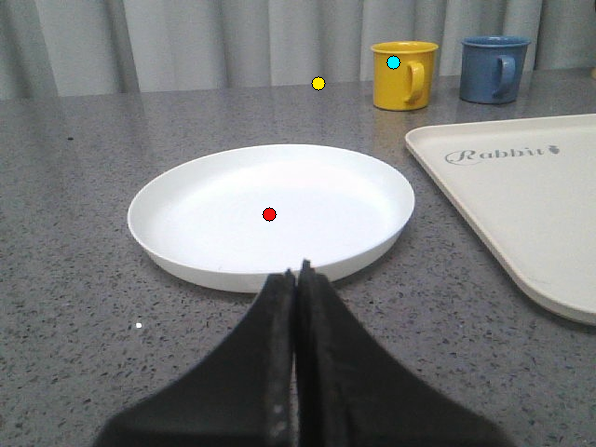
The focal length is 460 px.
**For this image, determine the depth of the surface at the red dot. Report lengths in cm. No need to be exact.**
32 cm or so.

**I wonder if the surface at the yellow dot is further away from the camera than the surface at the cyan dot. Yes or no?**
Yes

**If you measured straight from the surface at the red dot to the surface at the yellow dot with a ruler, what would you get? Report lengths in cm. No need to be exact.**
approx 45 cm

